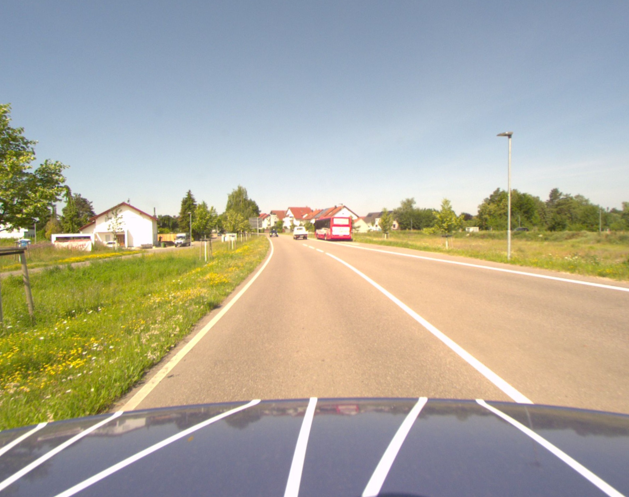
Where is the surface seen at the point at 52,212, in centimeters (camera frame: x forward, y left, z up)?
(650, 525, 73)

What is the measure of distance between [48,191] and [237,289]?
5015 mm

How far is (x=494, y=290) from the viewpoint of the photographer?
26.8ft

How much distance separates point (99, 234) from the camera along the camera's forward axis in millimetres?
57644

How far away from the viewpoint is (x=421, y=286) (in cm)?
895

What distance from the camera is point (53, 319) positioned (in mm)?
7487

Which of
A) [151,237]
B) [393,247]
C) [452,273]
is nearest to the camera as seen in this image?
[452,273]

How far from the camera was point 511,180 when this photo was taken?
12.8m

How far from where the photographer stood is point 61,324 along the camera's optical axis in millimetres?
7249

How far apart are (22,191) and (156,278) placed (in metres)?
9.52

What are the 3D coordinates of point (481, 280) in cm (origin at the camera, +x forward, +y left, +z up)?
(959, -491, -92)

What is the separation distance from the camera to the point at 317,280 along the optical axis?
10928mm

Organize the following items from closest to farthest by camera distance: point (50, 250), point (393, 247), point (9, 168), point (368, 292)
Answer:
point (9, 168), point (368, 292), point (393, 247), point (50, 250)

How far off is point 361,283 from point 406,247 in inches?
654

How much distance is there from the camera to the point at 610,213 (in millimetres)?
62627

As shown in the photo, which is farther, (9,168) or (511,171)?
(511,171)

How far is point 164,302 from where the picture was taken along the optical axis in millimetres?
7562

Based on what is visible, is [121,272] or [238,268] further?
[121,272]

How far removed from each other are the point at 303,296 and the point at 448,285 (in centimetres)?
401

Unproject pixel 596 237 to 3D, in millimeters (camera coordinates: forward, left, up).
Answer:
(53005, -46169, 1837)

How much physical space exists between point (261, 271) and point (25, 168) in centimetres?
885

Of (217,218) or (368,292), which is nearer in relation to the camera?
(368,292)

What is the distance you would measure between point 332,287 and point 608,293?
6.43 metres
